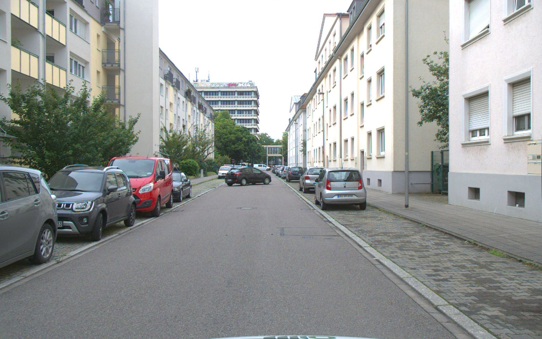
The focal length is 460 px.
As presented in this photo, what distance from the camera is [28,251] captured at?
23.7ft

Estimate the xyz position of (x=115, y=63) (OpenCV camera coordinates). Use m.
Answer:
(-13.98, -8.64, 39.88)

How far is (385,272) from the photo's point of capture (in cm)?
673

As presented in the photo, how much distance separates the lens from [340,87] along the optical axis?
37481 mm

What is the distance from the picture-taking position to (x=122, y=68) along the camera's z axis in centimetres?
3639

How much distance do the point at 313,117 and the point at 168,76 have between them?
68.9ft

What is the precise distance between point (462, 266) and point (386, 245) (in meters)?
2.04

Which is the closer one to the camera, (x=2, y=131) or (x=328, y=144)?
(x=2, y=131)

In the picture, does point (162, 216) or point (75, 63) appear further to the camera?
point (75, 63)

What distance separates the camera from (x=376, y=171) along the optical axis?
25.7 meters

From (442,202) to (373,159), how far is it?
9527 mm

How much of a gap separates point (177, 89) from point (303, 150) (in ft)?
69.8

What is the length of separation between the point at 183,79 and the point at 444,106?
60.4 metres

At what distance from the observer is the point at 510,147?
1226 centimetres

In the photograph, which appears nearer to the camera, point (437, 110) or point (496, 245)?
point (496, 245)

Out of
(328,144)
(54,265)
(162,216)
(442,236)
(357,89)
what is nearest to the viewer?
(54,265)

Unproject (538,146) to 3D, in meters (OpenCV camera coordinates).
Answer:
(6.34, -0.47, 10.99)

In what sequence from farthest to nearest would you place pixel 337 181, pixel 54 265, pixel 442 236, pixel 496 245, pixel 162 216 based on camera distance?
pixel 337 181, pixel 162 216, pixel 442 236, pixel 496 245, pixel 54 265

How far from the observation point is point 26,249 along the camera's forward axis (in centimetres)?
725

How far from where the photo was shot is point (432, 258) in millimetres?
7596

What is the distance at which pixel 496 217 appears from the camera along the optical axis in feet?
39.5

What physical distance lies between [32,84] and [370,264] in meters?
25.0

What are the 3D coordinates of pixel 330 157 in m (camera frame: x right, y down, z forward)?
(5.18, -0.80, 42.98)
